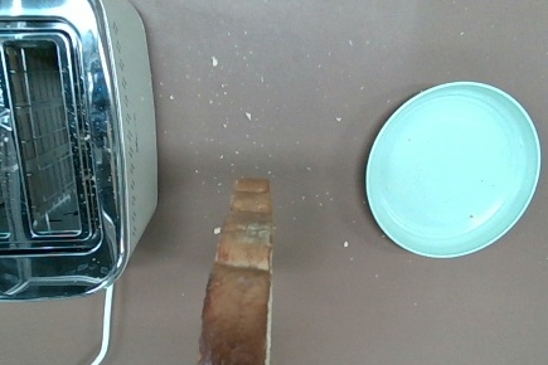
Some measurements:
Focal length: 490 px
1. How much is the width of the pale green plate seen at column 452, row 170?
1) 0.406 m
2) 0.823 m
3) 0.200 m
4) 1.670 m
3
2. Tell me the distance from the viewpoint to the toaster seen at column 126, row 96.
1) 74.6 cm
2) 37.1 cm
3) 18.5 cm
2
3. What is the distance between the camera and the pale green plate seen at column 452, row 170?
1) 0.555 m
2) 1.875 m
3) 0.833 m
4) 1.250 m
1
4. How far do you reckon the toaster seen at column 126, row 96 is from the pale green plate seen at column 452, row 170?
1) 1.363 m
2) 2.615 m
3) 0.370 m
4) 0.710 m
3
